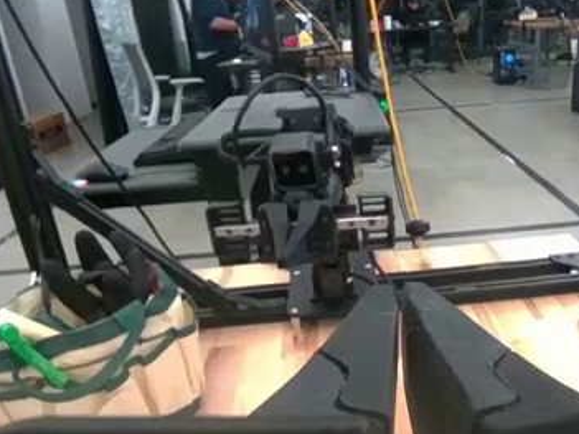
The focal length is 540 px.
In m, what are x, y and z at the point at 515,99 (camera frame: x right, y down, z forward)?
(2.494, -1.292, 5.638)

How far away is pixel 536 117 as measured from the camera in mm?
4951

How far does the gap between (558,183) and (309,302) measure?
10.396 feet

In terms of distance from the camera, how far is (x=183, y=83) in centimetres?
428.5

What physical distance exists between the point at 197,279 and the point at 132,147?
0.865 m

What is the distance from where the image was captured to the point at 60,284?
0.571 metres

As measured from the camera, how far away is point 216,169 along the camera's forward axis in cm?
117.6

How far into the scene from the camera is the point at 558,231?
2.729 meters

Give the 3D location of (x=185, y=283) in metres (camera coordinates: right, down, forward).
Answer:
(-0.131, 0.085, 0.707)

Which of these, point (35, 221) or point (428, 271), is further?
point (428, 271)

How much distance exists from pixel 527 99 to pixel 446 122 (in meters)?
1.230

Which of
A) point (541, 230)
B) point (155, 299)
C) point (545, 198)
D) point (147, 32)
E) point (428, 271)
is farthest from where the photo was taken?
point (147, 32)

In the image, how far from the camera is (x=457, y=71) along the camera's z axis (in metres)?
6.613

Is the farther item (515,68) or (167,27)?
(515,68)

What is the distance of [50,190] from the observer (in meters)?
0.672

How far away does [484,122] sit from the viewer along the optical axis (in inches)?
195.15

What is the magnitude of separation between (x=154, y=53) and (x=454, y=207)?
2.926 m

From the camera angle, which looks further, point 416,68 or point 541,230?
point 416,68

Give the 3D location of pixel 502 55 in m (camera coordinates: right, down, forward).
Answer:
(2.539, -1.928, 6.107)

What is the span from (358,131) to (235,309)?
54.8 centimetres

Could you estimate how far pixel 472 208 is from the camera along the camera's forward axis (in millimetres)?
3151

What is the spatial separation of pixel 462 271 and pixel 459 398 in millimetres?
718

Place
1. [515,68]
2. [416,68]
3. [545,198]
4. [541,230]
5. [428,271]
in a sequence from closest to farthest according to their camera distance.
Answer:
[428,271] < [541,230] < [545,198] < [515,68] < [416,68]
